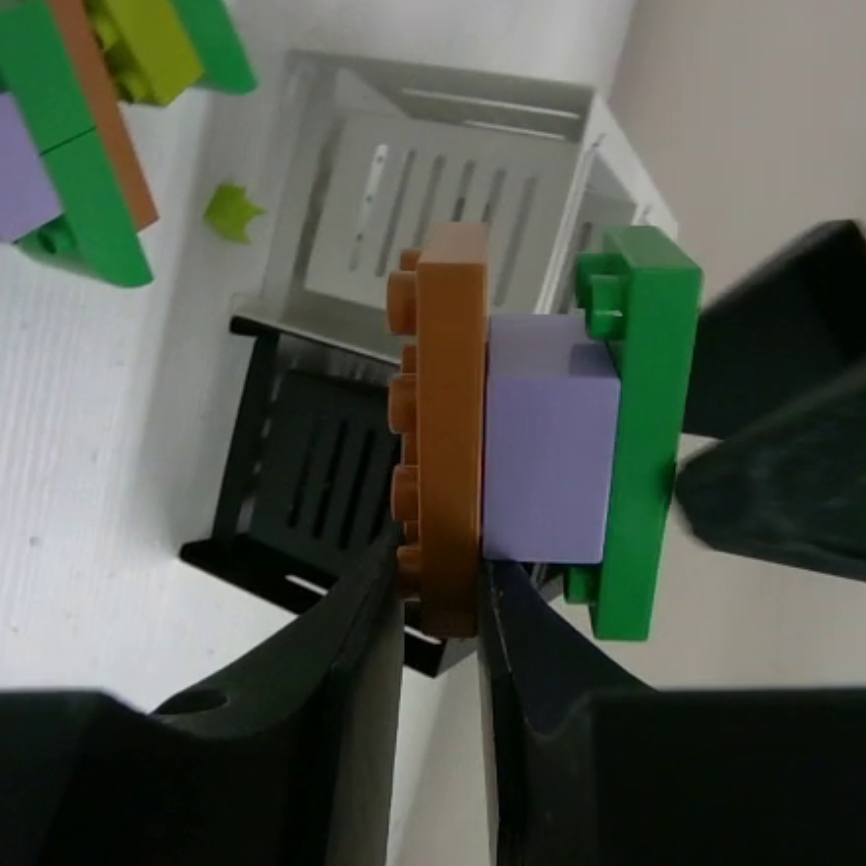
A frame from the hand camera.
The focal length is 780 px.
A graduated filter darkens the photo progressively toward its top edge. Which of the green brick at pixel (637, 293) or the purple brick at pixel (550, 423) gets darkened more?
the green brick
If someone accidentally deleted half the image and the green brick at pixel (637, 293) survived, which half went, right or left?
left
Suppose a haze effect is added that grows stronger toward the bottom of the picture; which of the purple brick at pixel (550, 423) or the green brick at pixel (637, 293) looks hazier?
the purple brick
